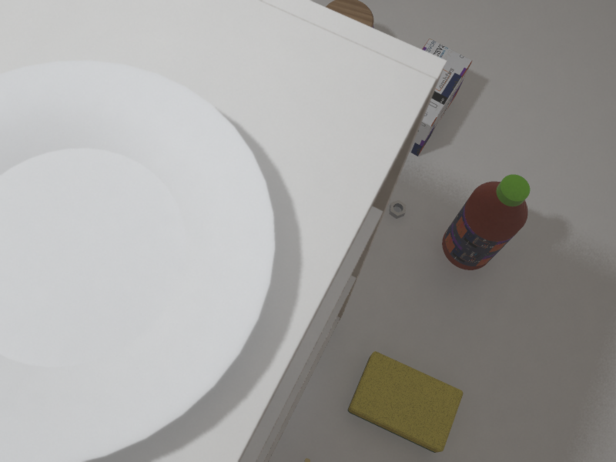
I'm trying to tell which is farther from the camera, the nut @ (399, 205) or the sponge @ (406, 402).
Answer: the nut
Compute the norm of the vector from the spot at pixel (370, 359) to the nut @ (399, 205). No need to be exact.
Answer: ~207 mm
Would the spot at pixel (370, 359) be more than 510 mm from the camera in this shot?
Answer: yes
